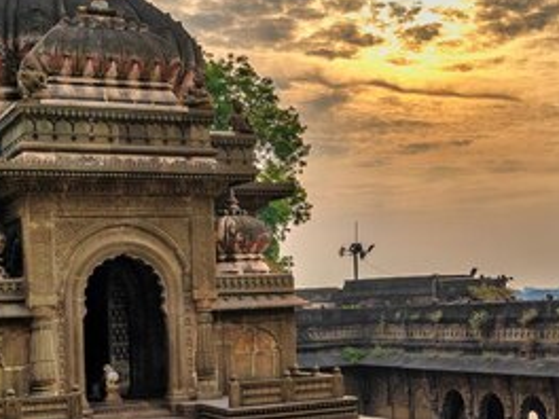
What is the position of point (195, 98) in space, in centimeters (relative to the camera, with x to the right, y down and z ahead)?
(-150, -201, 1879)

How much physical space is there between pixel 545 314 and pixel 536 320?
13.8 inches

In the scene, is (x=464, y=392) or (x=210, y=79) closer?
(x=464, y=392)

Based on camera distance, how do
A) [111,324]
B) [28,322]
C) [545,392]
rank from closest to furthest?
[28,322], [111,324], [545,392]

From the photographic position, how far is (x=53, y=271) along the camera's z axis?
16.9 meters

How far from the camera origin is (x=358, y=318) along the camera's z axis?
3472cm

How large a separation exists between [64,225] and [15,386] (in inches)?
107

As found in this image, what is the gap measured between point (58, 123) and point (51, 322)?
330 centimetres

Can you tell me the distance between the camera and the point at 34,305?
16.7 meters

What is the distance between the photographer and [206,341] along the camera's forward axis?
58.6 ft

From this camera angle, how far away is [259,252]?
18905 millimetres

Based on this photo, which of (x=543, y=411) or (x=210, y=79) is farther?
(x=210, y=79)

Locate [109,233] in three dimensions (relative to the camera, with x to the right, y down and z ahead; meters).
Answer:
(-2.86, 0.42, 17.39)

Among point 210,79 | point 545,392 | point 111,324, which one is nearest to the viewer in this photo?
point 111,324

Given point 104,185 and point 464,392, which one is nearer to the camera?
point 104,185

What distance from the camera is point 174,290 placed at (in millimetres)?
17770

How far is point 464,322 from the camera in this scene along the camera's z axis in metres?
30.1

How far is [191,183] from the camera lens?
1771 centimetres

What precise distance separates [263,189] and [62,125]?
6026 millimetres

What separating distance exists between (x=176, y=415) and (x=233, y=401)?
1.54m

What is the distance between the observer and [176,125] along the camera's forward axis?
59.1 feet

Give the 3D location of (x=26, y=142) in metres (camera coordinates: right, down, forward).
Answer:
(-4.13, -1.08, 17.10)

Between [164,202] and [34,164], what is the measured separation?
2334 mm
